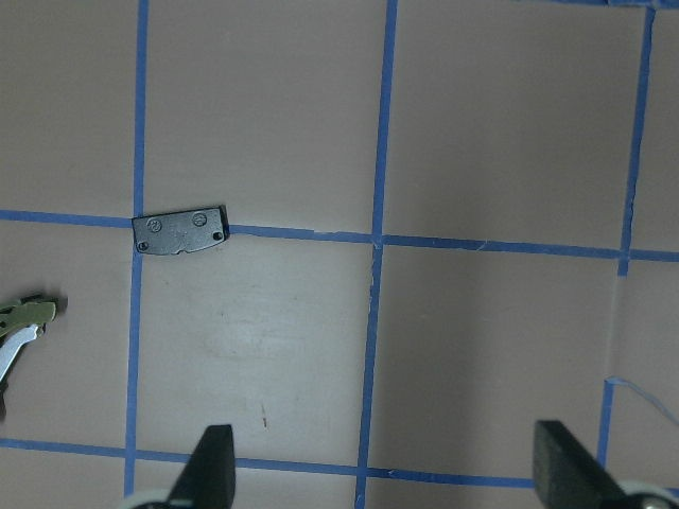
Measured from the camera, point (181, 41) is 47.8 cm away.
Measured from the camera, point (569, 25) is 47.0 cm away.
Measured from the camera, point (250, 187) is 48.6 cm away.
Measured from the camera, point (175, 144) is 48.4 cm away.
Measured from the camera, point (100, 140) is 48.6 cm away.
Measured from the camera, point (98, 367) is 50.0 cm away.
